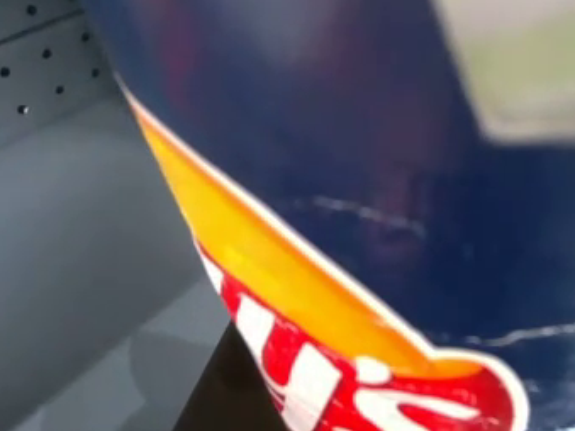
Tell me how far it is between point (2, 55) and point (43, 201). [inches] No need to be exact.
3 in.
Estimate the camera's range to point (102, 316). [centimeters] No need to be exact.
26 cm.
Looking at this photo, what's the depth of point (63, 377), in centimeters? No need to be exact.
24 cm.
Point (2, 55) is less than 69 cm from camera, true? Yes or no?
Yes.
